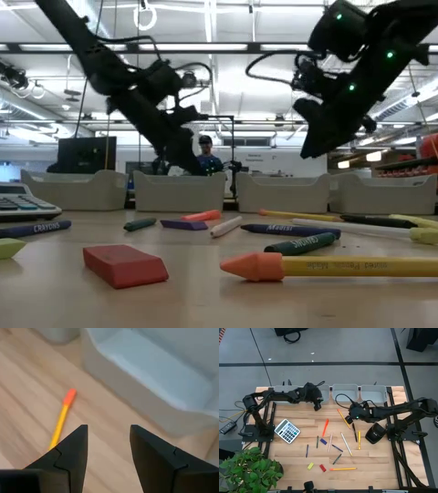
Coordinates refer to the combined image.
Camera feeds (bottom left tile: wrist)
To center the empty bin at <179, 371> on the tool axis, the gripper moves 12.0 cm to the right and 0.0 cm up.
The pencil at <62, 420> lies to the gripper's left.
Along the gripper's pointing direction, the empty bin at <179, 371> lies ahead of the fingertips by 17.9 cm.
